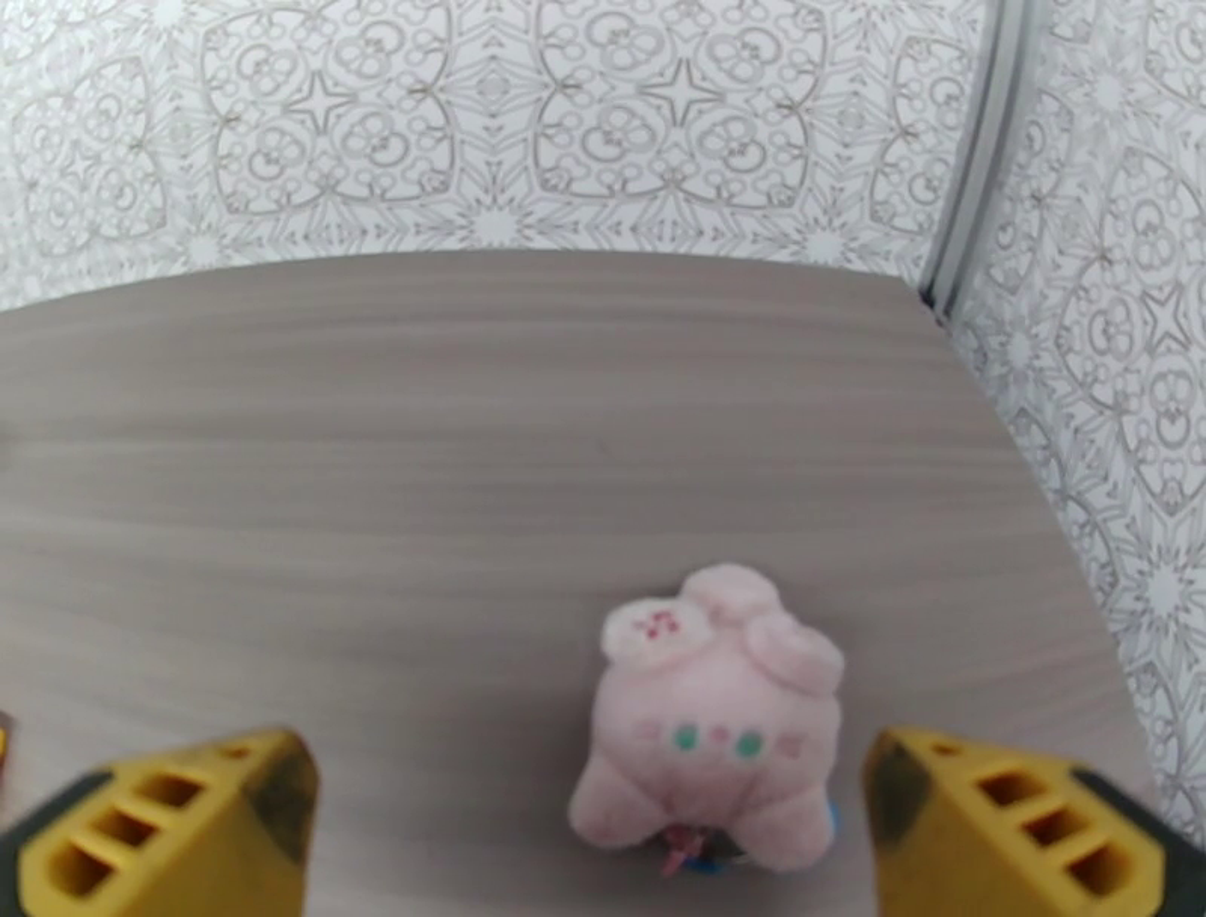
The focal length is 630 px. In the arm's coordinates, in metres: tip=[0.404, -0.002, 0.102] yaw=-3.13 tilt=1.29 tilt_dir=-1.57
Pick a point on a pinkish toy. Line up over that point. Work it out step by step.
Pinkish toy: at (718, 714)
Going straight down, the gripper lands at: (598, 866)
Offset right in the picture: about 0.030 m
Offset up in the picture: about 0.033 m
Picture right, in the arm's axes = (cos(yaw), sin(yaw)) = (cos(-3.13), sin(-3.13)) = (-1.000, -0.012)
Picture up, in the arm's axes = (-sin(yaw), cos(yaw)) = (0.012, -1.000)
Move = offset right * picture right + offset up * picture up = 0.030 * (-1.000, -0.012) + 0.033 * (0.012, -1.000) = (-0.030, -0.033) m
New position = tip + move = (0.404, -0.002) + (-0.030, -0.033) = (0.374, -0.035) m
Length of the move = sqrt((-0.030)^2 + (-0.033)^2) = 0.045 m
Lined up before moving (within 0.02 m)? 0.045 >= 0.02, so no
